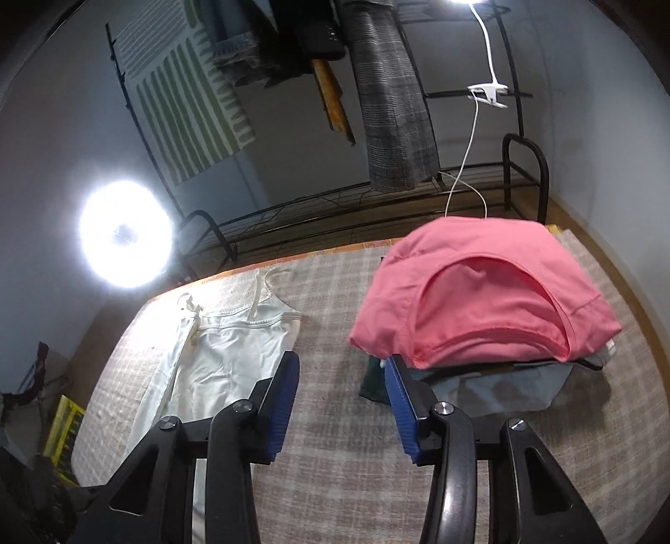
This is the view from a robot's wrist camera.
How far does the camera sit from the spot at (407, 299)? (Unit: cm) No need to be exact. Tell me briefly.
23 cm, roughly.
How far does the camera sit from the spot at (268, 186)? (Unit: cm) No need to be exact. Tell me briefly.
135 cm, roughly.
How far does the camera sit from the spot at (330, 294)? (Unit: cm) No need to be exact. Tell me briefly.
37 cm, roughly.
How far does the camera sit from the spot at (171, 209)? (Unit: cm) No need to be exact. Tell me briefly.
93 cm, roughly.
